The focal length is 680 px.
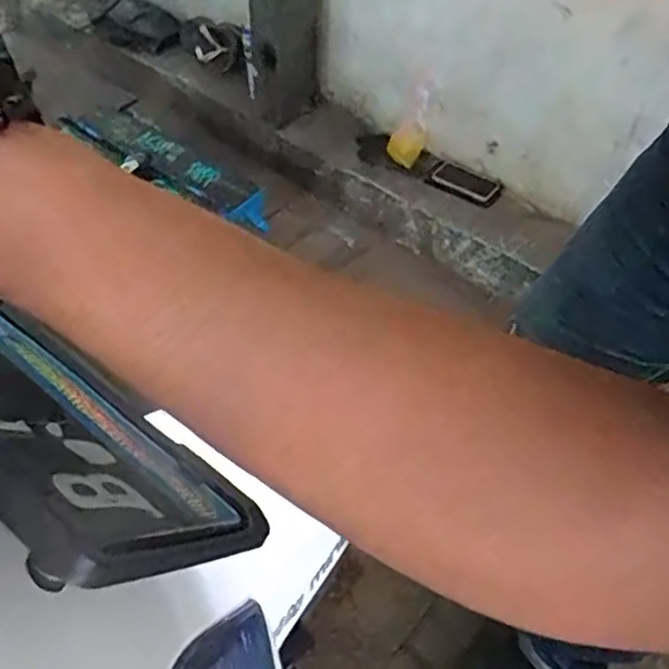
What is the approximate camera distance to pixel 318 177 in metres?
1.745

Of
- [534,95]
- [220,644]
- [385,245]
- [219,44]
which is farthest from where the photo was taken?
[219,44]

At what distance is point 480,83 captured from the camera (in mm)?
1506

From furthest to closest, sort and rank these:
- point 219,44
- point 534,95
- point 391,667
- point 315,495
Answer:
point 219,44, point 534,95, point 391,667, point 315,495

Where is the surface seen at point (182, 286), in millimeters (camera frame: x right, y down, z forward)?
(-36, -11, 159)

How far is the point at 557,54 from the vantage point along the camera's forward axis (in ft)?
4.449

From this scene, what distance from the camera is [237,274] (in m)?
0.166

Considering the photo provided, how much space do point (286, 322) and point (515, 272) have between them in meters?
1.393

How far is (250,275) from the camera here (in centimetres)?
16.7

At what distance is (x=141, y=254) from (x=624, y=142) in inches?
53.74

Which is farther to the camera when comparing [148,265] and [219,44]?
[219,44]

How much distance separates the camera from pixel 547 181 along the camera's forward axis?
58.42 inches

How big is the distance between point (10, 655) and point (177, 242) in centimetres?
16.8

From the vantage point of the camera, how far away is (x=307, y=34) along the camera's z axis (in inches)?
65.29

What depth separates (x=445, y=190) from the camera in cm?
163.2

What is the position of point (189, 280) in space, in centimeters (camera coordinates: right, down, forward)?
(-3.4, -1.3, 16.0)

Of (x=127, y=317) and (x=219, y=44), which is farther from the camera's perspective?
(x=219, y=44)

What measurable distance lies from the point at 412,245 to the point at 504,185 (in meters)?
0.252

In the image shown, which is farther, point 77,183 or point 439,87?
point 439,87

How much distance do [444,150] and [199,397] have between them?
1.584 metres

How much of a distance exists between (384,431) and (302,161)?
167.0 centimetres

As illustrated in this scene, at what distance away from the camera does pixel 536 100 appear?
4.729 ft

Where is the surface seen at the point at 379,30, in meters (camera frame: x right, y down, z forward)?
(0.105, -0.711, 1.582)
